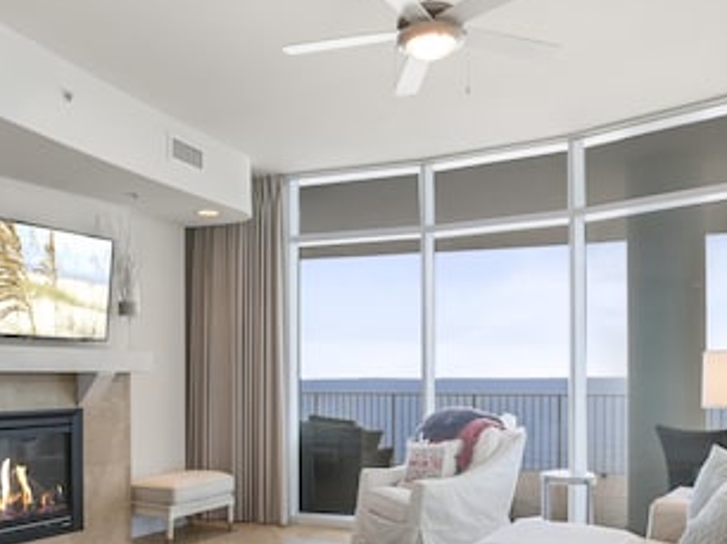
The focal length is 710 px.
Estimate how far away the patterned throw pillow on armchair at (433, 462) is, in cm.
447.7
